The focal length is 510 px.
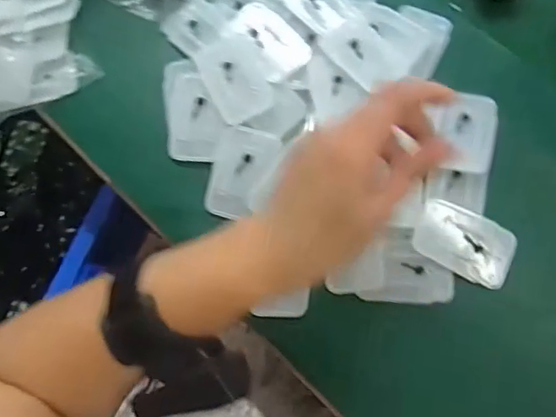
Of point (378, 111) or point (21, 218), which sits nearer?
point (378, 111)

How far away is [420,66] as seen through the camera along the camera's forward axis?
39.3cm

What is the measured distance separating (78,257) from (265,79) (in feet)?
0.845

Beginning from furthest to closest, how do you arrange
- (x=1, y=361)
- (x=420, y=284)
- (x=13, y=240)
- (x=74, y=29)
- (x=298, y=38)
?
(x=13, y=240)
(x=74, y=29)
(x=298, y=38)
(x=420, y=284)
(x=1, y=361)

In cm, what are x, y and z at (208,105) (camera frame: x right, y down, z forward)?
(-5.2, -8.1, 40.2)

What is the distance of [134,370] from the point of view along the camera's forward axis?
12.58 inches

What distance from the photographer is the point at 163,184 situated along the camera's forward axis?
528 millimetres

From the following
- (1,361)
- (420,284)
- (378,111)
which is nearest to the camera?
(378,111)

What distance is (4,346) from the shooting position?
0.302m

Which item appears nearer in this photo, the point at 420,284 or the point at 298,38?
the point at 420,284

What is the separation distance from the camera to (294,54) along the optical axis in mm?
396

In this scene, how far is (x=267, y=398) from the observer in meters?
0.460

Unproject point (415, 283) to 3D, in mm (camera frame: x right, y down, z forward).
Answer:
(100, 53, 362)

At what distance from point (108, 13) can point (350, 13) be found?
0.715 ft

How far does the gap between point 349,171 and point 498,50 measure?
251 mm

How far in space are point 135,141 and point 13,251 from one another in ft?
0.572

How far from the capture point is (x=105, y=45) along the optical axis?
1.558ft

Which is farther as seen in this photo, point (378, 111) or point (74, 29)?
point (74, 29)

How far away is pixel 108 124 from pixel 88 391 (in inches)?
10.51

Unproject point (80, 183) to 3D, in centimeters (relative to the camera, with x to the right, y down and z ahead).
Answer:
(-20.0, -2.7, 54.6)

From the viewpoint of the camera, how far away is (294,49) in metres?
0.398

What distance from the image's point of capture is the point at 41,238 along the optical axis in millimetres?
564

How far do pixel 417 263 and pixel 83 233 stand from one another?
12.72 inches
